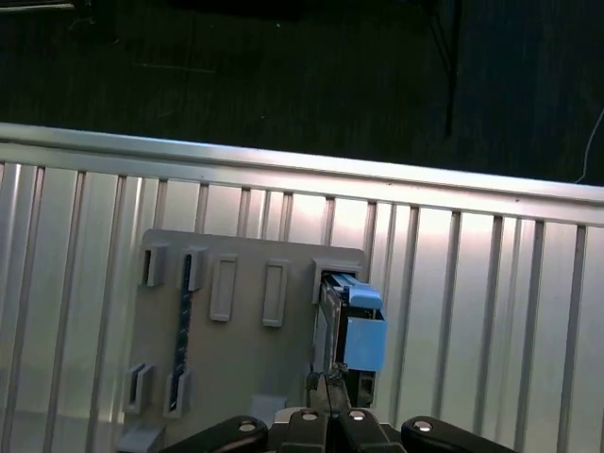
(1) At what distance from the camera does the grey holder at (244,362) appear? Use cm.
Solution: Approximately 33.7cm.
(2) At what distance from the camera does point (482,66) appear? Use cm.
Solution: Approximately 118.0cm.
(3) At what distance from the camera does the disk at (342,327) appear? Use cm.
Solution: Approximately 19.6cm.
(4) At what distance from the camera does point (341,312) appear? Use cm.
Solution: Approximately 19.5cm.
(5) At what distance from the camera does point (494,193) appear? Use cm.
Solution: Approximately 35.0cm.
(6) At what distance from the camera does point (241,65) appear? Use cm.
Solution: Approximately 116.3cm.
